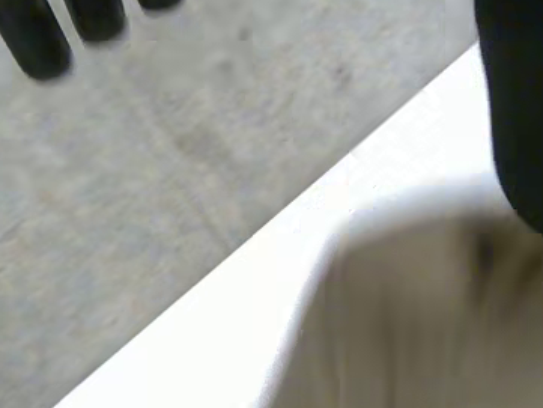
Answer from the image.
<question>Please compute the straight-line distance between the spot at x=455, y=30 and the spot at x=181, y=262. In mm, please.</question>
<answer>439 mm</answer>
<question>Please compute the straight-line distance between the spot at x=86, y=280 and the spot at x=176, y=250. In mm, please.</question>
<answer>87 mm</answer>
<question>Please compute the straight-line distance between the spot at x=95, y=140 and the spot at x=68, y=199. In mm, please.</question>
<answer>57 mm</answer>
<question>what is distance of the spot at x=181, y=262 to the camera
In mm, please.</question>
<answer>566 mm</answer>
